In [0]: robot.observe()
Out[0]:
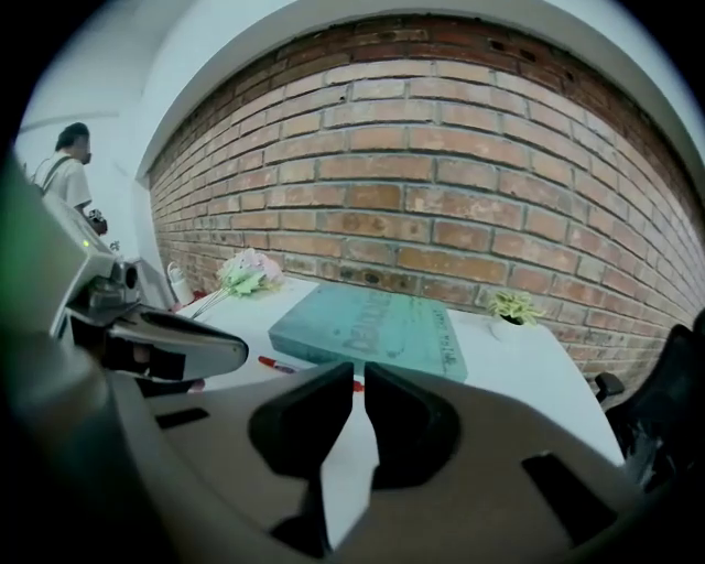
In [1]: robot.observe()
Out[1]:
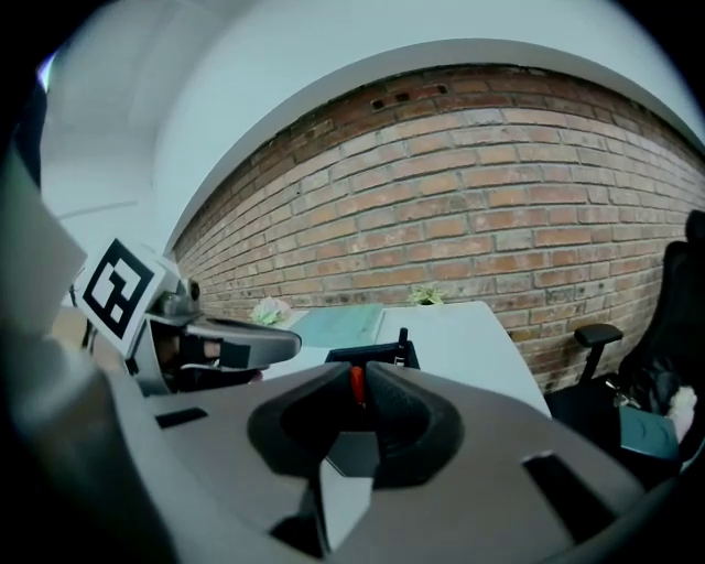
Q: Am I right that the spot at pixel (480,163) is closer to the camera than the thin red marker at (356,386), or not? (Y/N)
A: N.
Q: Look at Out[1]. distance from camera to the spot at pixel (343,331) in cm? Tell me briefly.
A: Estimated at 37.1 centimeters.
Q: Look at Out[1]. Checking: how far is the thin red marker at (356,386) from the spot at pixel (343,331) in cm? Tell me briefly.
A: They're about 27.5 centimeters apart.
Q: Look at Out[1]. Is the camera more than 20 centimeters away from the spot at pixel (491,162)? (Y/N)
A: Y.
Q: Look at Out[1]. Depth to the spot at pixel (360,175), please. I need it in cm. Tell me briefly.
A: The spot at pixel (360,175) sits about 44.2 centimeters away.
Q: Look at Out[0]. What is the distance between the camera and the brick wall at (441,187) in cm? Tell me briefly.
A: It's about 26.6 centimeters away.
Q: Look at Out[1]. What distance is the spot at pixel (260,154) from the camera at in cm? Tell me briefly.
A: About 53.9 centimeters.
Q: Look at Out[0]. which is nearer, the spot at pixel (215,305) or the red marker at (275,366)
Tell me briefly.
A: The red marker at (275,366), it seems.
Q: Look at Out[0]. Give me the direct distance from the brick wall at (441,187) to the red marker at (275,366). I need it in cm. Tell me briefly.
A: Close to 38.9 centimeters.
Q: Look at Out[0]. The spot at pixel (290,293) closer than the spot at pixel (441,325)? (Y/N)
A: N.
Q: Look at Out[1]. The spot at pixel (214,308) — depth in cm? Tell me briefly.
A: Approximately 106.0 centimeters.
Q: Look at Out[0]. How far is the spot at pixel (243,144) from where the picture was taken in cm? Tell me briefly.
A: It's 34.9 centimeters away.
